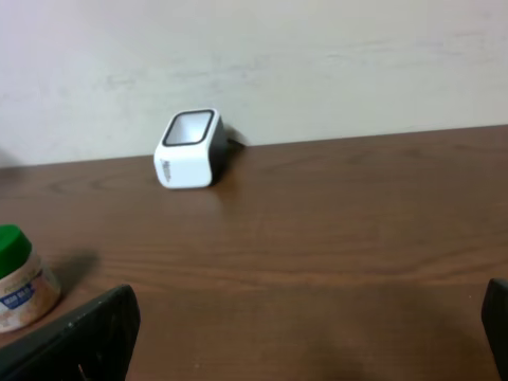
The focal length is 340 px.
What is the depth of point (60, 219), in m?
0.493
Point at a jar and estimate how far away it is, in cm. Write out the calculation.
Location: (15, 289)
Opposite edges: (14, 225), (14, 329)
Size in the image = 329 - 225 = 104 px
Physical size ≈ 9.6 cm
Distance from the camera = focal length * physical size / size in the image = 340 * 9.6 / 104 = 31.4 cm
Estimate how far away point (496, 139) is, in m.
0.516
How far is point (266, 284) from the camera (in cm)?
33.0
